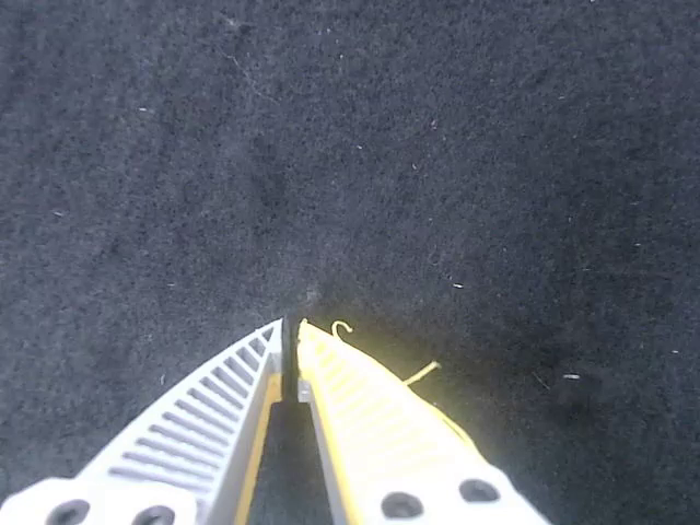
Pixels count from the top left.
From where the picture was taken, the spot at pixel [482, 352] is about 135mm away.
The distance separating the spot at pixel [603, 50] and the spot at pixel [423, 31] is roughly 52mm.
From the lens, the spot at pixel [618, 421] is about 137mm away.
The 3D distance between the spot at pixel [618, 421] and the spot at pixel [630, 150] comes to 76mm.
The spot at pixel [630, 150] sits 141mm from the camera.
